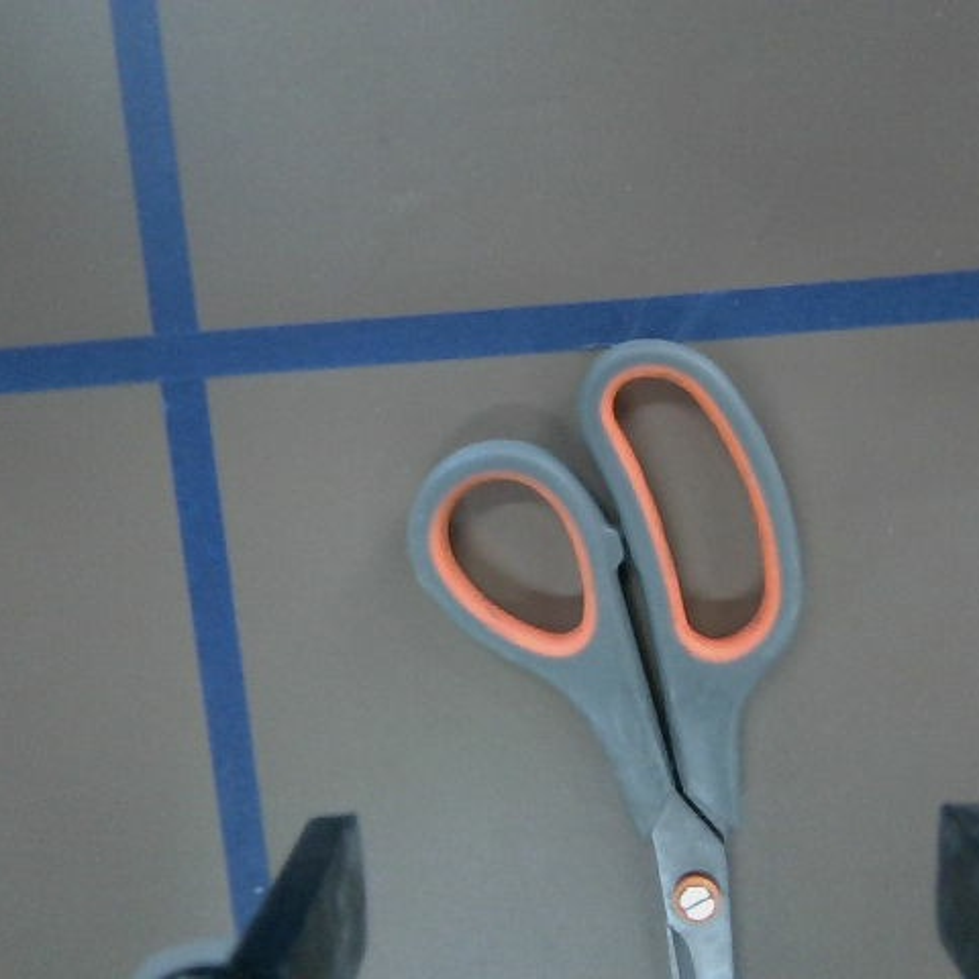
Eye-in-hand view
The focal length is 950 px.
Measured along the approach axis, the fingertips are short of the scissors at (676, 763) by 4.5 centimeters.
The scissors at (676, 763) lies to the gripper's right.
